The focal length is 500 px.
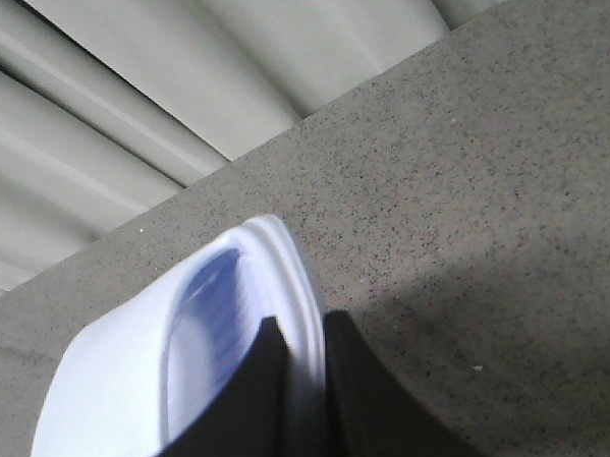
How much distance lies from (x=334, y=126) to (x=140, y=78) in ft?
0.618

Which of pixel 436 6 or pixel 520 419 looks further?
pixel 436 6

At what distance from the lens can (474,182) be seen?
35.0cm

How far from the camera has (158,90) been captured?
479mm

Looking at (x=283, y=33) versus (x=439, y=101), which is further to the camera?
(x=283, y=33)

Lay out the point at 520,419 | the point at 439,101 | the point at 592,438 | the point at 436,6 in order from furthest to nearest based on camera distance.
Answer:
1. the point at 436,6
2. the point at 439,101
3. the point at 520,419
4. the point at 592,438

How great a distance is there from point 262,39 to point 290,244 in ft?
1.294

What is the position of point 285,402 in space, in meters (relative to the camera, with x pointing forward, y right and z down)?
(0.082, -0.003, 0.028)

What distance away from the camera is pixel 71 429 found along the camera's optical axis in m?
0.150

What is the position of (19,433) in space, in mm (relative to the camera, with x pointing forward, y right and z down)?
(554, -310, 223)

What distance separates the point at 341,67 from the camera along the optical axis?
487 millimetres

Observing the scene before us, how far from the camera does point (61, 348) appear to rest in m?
0.588

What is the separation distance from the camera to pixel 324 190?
1.453 ft

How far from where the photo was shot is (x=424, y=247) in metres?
0.349

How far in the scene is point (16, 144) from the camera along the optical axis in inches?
21.08

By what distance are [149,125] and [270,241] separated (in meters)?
0.433

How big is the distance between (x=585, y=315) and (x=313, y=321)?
0.723ft

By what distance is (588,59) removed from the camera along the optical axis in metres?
0.344

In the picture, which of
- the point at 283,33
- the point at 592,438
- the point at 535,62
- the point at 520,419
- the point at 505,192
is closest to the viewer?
the point at 592,438

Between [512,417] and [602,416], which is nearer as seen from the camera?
[602,416]

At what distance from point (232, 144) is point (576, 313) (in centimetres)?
37.8

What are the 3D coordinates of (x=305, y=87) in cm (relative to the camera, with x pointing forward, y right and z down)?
(51.1, 0.0, -14.6)

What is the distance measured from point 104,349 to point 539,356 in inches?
8.70
